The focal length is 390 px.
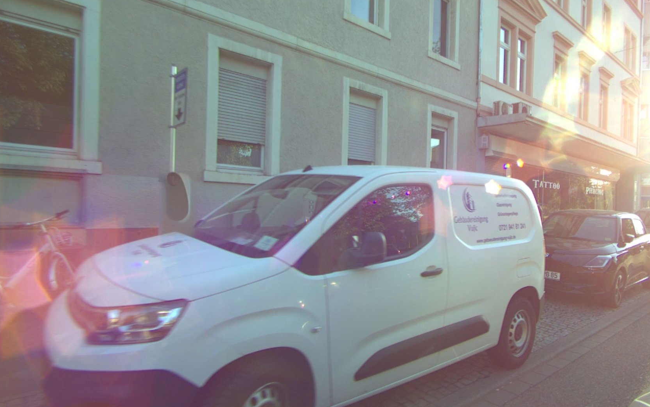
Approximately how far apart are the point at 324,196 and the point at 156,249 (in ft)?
3.56

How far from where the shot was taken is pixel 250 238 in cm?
248

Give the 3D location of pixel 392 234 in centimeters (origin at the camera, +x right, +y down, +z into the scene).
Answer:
(56, 24, 318)

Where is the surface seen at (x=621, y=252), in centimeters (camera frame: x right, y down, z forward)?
(469, 75, 601)

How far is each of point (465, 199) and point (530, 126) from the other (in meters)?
9.72

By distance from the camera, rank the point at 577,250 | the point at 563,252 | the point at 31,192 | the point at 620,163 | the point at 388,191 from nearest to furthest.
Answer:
the point at 388,191, the point at 31,192, the point at 577,250, the point at 563,252, the point at 620,163

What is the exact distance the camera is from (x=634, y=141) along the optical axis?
21.4m

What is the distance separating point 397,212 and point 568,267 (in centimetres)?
527

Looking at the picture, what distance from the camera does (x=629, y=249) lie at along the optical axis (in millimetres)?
6259

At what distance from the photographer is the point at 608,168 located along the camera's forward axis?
18146 millimetres

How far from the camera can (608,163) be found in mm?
18117

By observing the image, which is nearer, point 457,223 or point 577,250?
point 457,223

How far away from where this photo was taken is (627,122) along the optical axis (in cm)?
2125

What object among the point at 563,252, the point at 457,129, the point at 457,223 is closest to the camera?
the point at 457,223

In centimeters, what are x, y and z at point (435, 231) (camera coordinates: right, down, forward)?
(85, 21, 295)

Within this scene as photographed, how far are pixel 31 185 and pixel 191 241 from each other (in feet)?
12.4

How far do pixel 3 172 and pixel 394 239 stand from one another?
4.83 meters

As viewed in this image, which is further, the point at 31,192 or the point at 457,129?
the point at 457,129

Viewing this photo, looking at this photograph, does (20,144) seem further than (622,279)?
No

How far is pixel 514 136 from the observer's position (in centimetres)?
1269

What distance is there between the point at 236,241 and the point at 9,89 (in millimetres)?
9973

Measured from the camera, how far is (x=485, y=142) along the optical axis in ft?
37.7

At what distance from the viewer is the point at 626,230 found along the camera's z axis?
6954 mm
